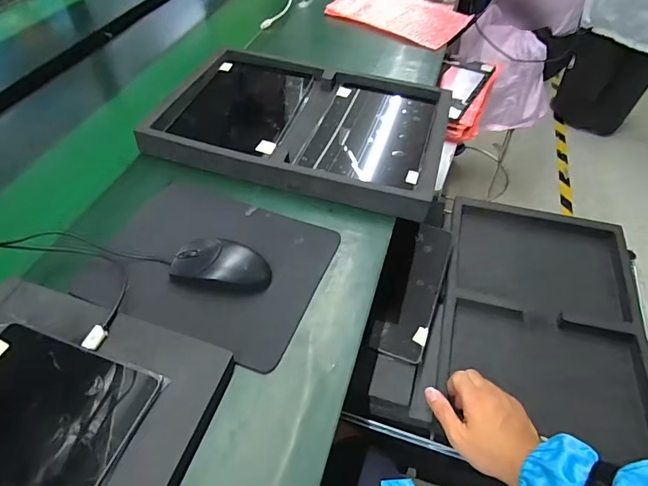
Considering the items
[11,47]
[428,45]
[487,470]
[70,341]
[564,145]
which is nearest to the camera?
[70,341]

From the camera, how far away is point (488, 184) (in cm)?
163.8

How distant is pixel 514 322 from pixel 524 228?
0.214 metres

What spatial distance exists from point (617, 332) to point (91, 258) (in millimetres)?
724

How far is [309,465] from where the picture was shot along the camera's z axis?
1.208 ft

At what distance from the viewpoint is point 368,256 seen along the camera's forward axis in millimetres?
527

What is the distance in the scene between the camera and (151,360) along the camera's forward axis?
0.403 m

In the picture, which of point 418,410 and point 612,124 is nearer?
point 418,410

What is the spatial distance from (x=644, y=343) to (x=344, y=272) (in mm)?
466

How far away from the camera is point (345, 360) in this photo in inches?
17.19

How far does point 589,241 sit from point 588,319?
0.504 feet

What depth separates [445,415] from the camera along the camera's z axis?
51.2cm

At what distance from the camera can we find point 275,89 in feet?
3.729

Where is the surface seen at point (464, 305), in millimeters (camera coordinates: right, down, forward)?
(218, 96, 663)

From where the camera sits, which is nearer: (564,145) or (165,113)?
(165,113)

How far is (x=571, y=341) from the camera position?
25.55 inches

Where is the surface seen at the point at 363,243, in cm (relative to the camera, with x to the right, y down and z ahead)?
(5.0, 0.1, 54.3)

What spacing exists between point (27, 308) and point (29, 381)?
30.3 centimetres

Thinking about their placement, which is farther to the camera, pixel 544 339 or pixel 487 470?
pixel 544 339

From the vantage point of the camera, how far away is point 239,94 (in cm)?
75.7

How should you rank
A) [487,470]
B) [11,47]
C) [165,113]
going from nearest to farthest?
[487,470] → [165,113] → [11,47]

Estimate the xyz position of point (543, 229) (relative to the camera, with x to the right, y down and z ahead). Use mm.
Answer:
(409, -26, 796)

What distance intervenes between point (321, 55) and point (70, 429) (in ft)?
3.038
